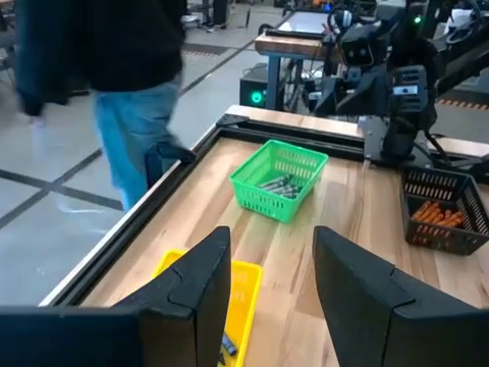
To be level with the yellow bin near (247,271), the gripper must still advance 21 centimetres.
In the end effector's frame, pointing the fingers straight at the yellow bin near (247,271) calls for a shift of 1 centimetre to the left and 16 centimetres down.
